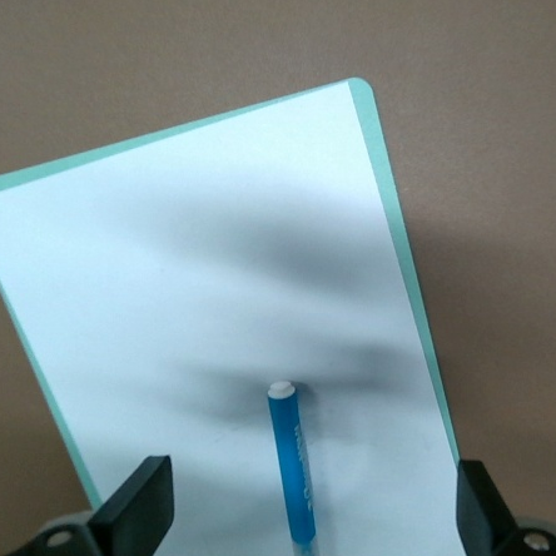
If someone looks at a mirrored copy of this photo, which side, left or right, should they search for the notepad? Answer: Right.
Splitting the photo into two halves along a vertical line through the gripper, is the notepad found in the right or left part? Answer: Left.
